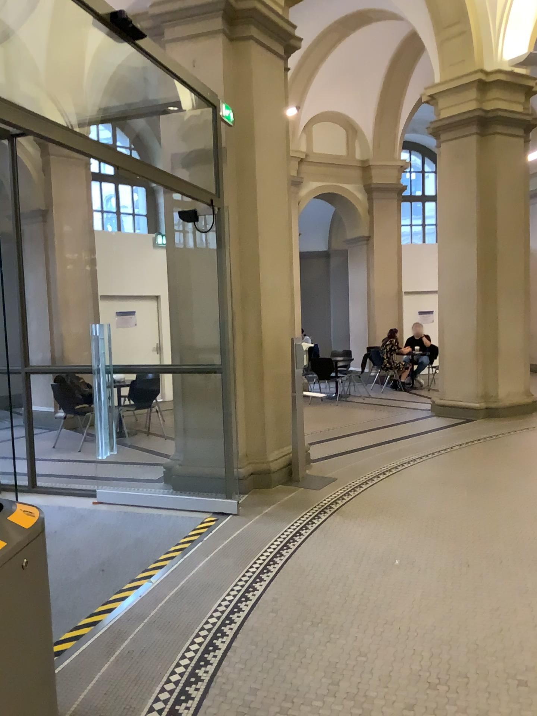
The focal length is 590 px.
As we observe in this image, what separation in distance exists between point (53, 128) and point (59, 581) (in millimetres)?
2525

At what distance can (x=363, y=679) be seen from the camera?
99.3 inches

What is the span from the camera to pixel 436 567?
3.55 m

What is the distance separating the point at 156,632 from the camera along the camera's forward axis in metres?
2.94

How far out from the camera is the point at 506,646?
8.92ft

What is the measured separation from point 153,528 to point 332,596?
5.36ft

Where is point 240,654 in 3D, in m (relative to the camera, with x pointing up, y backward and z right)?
(-1.37, -2.73, -0.13)

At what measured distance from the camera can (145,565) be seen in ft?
12.3

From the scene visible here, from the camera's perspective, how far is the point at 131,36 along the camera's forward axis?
348 centimetres

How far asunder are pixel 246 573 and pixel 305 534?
0.72 meters

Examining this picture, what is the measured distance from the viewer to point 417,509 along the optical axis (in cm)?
457

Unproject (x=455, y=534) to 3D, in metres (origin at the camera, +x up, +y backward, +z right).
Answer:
(-1.21, -4.05, 1.27)

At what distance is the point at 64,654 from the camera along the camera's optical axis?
109 inches

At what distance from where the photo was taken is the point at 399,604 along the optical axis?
10.3 ft

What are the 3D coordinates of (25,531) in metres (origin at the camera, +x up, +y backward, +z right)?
(-0.49, -1.64, -0.68)

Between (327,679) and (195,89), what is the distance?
3981mm
